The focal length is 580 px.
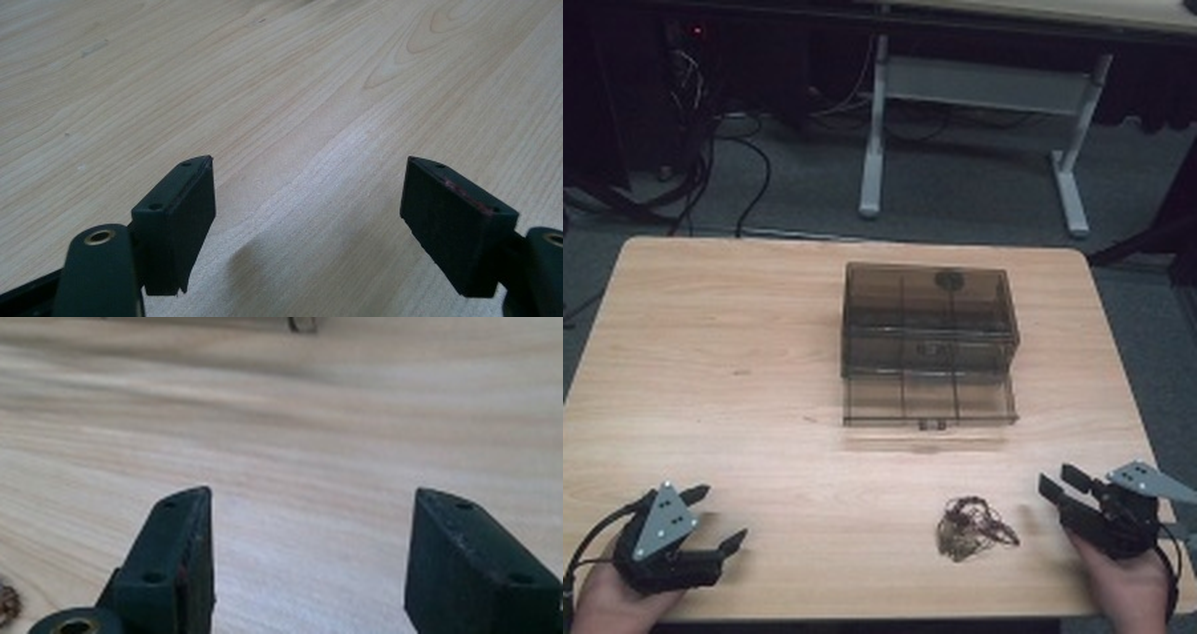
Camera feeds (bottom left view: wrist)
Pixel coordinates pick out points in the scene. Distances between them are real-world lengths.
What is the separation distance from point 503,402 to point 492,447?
0.062ft

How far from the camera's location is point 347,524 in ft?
0.494

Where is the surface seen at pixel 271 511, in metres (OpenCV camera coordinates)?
(-0.003, 0.010, 0.158)

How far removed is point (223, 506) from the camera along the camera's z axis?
16.2cm

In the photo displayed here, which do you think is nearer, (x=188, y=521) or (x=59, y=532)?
(x=188, y=521)

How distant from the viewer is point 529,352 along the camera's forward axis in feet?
0.606

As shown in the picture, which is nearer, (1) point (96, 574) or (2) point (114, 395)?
(1) point (96, 574)

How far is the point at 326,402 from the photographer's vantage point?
185mm

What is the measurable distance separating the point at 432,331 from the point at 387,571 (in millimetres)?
99

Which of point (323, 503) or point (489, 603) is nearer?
point (489, 603)

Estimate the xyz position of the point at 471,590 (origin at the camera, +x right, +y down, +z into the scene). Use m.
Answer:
(0.025, 0.015, 0.076)

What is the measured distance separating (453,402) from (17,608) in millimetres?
137

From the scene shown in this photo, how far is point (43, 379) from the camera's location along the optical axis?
0.734 feet

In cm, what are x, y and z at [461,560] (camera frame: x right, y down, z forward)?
(2.5, 1.2, 8.0)

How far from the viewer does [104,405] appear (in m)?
0.205

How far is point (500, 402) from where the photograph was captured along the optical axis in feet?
0.563

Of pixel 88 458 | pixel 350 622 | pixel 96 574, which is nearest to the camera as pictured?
pixel 350 622

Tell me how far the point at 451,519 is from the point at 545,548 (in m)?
0.061

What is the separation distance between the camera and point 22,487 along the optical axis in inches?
7.16

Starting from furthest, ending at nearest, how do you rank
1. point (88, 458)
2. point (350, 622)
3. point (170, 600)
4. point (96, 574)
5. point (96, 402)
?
point (96, 402) → point (88, 458) → point (96, 574) → point (350, 622) → point (170, 600)

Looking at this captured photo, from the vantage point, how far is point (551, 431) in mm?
161

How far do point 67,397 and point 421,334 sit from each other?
0.129 m

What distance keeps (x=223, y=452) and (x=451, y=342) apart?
0.279 feet
